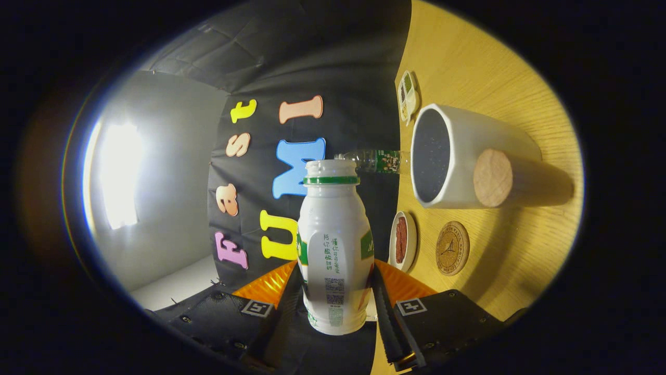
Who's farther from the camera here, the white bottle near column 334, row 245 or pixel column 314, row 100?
pixel column 314, row 100
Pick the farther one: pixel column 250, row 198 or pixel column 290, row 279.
pixel column 250, row 198
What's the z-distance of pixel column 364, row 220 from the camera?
106 mm
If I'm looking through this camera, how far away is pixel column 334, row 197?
100 mm
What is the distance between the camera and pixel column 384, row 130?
725 mm
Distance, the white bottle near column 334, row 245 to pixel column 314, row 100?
919 mm
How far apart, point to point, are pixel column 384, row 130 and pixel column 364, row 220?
741 mm
